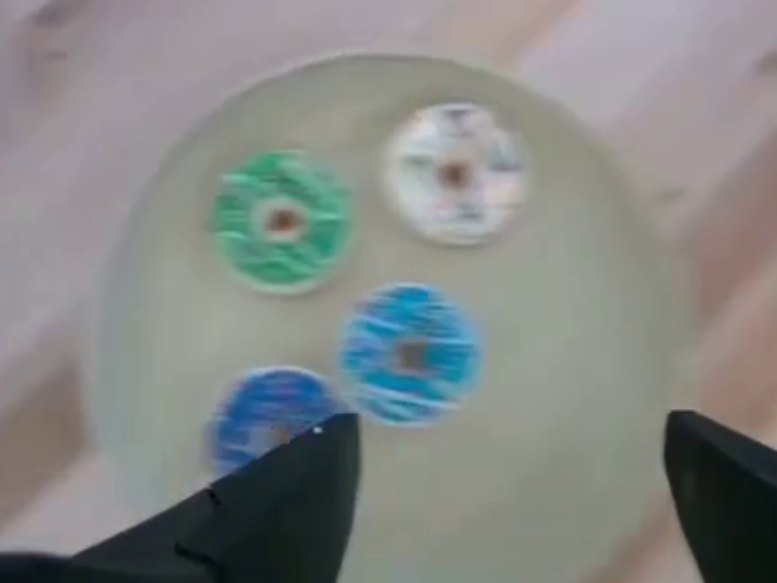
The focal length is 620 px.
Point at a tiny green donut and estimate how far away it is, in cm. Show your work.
Location: (280, 208)
Endpoints: (212, 222), (351, 222)
Apparent size = 351 - 212 = 139 px
Real size ≈ 4.5 cm
Depth = focal length * real size / apparent size = 620 * 4.5 / 139 = 20.1 cm
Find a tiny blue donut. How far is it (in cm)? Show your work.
Location: (412, 351)
Endpoints: (357, 312), (458, 402)
Apparent size = sqrt((458 - 357)^2 + (402 - 312)^2) = 135 px
Real size ≈ 4.5 cm
Depth = focal length * real size / apparent size = 620 * 4.5 / 135 = 20.7 cm
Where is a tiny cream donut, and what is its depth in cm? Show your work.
Location: (454, 155)
Endpoints: (404, 122), (505, 223)
Apparent size = sqrt((505 - 404)^2 + (223 - 122)^2) = 143 px
Real size ≈ 4.9 cm
Depth = focal length * real size / apparent size = 620 * 4.9 / 143 = 21.2 cm
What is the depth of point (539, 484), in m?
0.22
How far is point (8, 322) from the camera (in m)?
0.21
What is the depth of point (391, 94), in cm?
21.7
